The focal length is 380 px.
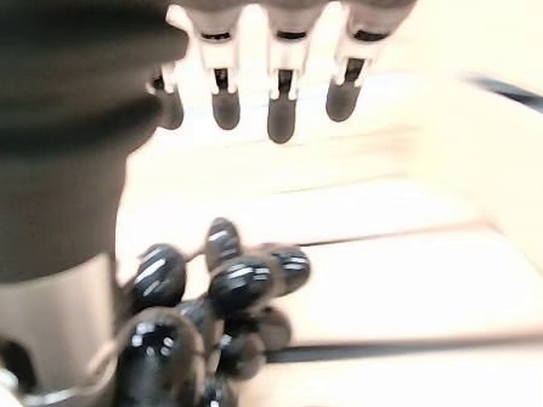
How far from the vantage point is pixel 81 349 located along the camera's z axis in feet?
0.250

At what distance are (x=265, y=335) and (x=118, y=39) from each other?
0.140 meters

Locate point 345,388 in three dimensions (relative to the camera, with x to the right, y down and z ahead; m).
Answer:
(0.032, 0.080, 0.168)

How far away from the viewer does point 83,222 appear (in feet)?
0.206

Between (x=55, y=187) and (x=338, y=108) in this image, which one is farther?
(x=338, y=108)

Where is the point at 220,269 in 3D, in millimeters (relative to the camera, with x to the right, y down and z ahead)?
(-21, 27, 153)

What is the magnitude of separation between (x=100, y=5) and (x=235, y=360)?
133 mm

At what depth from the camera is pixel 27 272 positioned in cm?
6.1

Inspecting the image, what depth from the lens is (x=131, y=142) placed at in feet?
0.202

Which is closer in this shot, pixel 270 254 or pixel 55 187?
pixel 55 187

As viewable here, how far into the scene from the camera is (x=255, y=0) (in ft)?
0.285

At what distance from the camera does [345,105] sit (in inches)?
6.62

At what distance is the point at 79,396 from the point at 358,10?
0.368 feet

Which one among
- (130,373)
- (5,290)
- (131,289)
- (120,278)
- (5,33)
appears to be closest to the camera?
(5,33)

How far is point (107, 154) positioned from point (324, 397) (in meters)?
0.148

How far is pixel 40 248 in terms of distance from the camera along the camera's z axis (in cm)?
6.0

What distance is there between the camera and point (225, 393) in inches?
4.73

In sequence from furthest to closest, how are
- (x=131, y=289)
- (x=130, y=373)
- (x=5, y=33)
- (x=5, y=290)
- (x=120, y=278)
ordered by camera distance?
(x=120, y=278) → (x=131, y=289) → (x=130, y=373) → (x=5, y=290) → (x=5, y=33)

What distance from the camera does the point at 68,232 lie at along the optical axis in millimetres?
61

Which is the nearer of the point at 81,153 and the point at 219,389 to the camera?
the point at 81,153

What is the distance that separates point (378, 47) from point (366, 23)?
0.029 meters

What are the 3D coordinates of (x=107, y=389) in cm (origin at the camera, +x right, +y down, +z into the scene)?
(-3.9, 4.4, 8.7)

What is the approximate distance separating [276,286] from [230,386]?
0.136 ft
